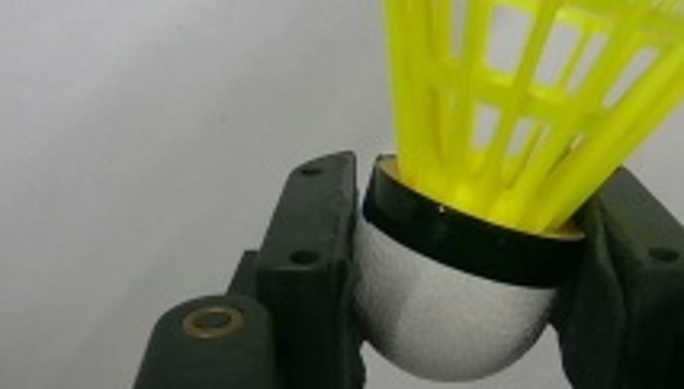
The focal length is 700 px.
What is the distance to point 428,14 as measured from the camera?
79mm

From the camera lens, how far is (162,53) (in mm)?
189

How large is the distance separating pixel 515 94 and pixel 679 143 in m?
0.12

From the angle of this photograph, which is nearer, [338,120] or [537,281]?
[537,281]

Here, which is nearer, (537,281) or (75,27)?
(537,281)

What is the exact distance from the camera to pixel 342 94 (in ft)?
0.60

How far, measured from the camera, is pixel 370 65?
183 mm

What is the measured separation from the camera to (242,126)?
0.606ft

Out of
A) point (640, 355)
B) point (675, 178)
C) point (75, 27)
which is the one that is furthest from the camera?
point (75, 27)

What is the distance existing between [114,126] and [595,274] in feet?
0.46

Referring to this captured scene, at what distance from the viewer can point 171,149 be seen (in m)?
0.19

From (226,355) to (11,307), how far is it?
13.5cm

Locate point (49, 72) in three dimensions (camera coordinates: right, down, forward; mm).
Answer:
(-76, -32, 192)

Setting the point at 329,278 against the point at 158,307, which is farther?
the point at 158,307

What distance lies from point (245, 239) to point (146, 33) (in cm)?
6.0

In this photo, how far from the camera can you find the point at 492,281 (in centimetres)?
8.7

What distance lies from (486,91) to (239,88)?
0.12 meters

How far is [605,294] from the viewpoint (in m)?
0.08

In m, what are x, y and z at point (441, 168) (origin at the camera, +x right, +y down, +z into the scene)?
(0.013, -0.003, 0.088)

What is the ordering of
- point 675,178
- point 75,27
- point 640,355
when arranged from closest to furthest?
point 640,355, point 675,178, point 75,27

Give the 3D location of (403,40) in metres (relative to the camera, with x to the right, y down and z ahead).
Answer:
(0.007, -0.018, 0.083)

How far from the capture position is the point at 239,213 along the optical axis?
182 mm
